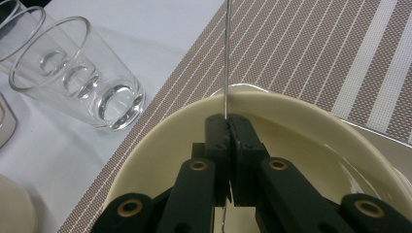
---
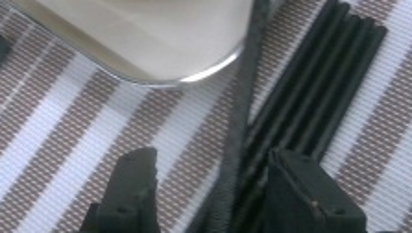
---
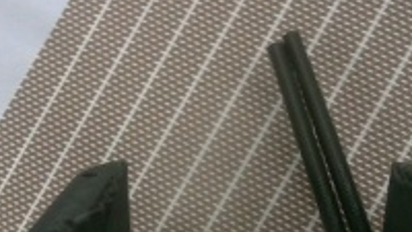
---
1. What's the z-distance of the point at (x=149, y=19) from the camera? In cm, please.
About 14.5 centimetres.
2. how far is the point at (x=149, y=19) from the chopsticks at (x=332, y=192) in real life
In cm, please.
About 7.7 centimetres.
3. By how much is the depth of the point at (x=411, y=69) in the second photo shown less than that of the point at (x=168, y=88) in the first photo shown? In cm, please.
7.6 centimetres.
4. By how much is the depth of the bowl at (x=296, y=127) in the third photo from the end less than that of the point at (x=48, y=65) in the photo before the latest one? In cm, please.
5.0 centimetres.
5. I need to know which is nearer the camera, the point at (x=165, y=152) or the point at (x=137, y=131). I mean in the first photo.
The point at (x=165, y=152).
